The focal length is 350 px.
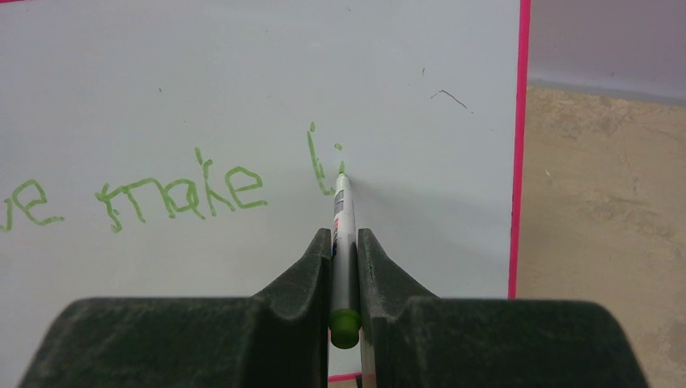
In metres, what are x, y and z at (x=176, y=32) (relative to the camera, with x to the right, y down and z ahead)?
(-0.094, -0.092, 0.190)

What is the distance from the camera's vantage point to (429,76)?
199mm

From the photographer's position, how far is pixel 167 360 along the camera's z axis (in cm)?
3.1

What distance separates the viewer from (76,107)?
20.2 cm

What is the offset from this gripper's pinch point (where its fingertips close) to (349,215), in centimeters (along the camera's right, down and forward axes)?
(0.1, -0.8, 1.1)

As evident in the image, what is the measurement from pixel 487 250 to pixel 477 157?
6.7cm

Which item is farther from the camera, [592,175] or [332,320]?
[592,175]

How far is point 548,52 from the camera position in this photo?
46.5 centimetres

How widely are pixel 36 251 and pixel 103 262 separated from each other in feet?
0.138

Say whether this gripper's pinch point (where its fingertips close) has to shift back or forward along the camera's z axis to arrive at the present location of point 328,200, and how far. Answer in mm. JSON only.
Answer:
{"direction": "forward", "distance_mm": 76}

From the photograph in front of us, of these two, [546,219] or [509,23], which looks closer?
[509,23]

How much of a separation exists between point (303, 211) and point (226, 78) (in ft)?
0.300

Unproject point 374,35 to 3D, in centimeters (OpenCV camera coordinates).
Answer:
(1.3, -9.0, 19.1)

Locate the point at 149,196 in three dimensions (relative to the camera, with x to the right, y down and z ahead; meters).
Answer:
(-0.127, -0.002, 0.222)

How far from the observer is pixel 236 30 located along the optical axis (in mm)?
190

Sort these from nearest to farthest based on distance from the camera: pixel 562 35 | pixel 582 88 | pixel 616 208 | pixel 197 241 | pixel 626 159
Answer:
pixel 197 241
pixel 616 208
pixel 626 159
pixel 562 35
pixel 582 88

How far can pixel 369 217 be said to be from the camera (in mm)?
232

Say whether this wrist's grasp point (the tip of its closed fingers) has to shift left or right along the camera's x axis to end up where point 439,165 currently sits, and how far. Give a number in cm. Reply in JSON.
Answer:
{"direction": "right", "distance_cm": 5.7}

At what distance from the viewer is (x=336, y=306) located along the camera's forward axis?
0.319 feet

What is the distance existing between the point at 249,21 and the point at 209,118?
0.059 m

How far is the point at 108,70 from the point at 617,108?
538 mm

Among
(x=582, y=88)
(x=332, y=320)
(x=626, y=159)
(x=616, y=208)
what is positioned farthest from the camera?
(x=582, y=88)

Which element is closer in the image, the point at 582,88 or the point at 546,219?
the point at 546,219

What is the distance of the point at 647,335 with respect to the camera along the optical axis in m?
0.305

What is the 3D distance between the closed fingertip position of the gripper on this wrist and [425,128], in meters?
0.095

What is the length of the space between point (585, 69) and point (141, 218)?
1.787 ft

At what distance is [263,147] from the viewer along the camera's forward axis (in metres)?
0.213
